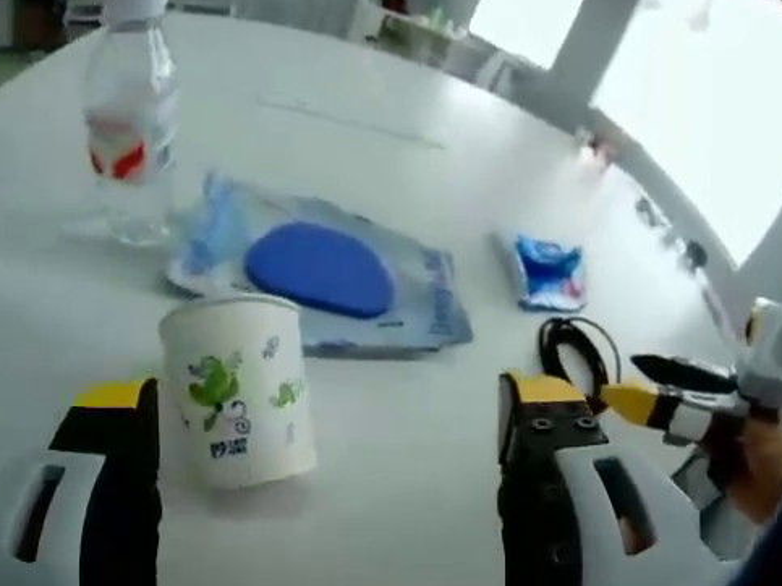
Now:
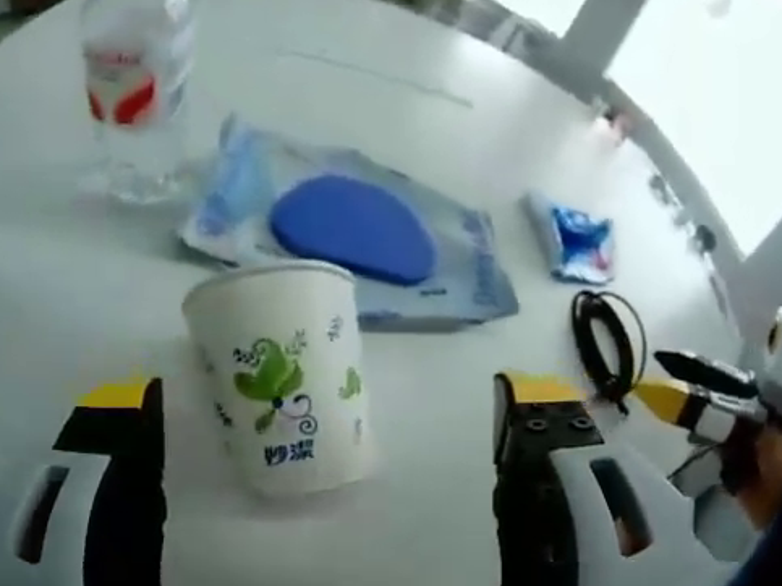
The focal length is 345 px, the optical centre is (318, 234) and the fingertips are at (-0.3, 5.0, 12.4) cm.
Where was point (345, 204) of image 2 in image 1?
[312, 248]
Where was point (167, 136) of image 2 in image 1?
[156, 189]
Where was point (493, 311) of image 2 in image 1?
[446, 340]
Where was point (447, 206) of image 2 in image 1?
[409, 247]
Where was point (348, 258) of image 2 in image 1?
[311, 295]
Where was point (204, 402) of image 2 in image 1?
[170, 414]
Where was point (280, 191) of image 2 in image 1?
[255, 237]
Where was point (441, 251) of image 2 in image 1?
[400, 288]
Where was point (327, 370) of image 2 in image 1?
[262, 382]
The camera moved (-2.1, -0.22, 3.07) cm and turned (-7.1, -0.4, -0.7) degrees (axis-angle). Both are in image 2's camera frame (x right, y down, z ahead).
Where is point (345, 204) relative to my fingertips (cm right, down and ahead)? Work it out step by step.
In image 1: (312, 248)
Lens distortion: small
With the camera's turn undone = (312, 248) rotated by (7.1, 0.4, 0.7) degrees = (314, 205)
Disparity in x = 314 - 345 = -31 px
Pixels from centre = 314 - 318 = -4 px
Depth = (focal length * move right - pixels from centre * move ahead) / disparity = (345 * (-2.1) - (-4) * 3.07) / (-31) = (-724.5 - (-12.28)) / (-31) = -712.22 / (-31) = 23.0 cm
Right of the camera = (x - centre x) * depth / focal length = (345 - 318) * 23.0 / 345 = 1.8 cm
Down from the camera = (y - centre y) * depth / focal length = (204 - 234) * 23.0 / 345 = -2.0 cm
Offset = (right, down, depth) - fingertips = (1.8, -2.0, 23.0) - (-0.3, 5.0, 12.4) = (2.1, -7.0, 10.6) cm
Between the fingers? no
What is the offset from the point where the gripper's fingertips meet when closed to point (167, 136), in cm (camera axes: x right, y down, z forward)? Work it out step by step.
In image 1: (156, 189)
Lens distortion: too large to triangulate
Depth ≈ 17.1 cm
Right of the camera ≈ -8.3 cm
Down from the camera ≈ -5.4 cm
Offset = (right, down, depth) - fingertips = (-8.3, -5.4, 17.1) - (-0.3, 5.0, 12.4) = (-8.0, -10.4, 4.7) cm
Between the fingers? no
